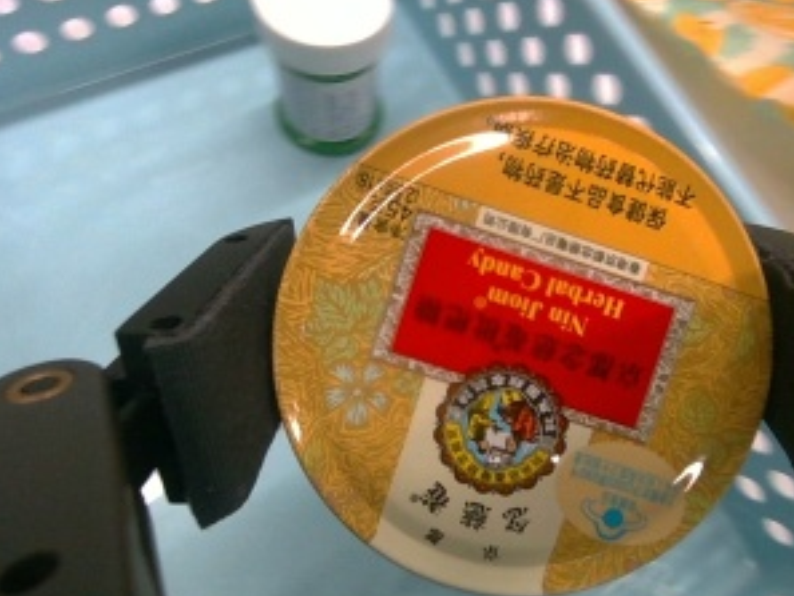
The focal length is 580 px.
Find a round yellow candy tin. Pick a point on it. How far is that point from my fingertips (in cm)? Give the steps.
Where the fingertips would meet: at (498, 287), depth ≈ 10.8 cm
Round yellow candy tin: at (522, 359), depth ≈ 7.5 cm
Ahead = object depth - fingertip depth = 7.5 - 10.8 = -3.3 cm
Right of the fingertips ≈ 0.2 cm
Down from the fingertips ≈ 1.1 cm
Total distance = sqrt(ahead^2 + right^2 + down^2) = sqrt((-3.3)^2 + 0.2^2 + 1.1^2) = 3.5 cm
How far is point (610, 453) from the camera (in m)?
0.076
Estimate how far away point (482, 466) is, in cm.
7.5
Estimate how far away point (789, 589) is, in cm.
17.2
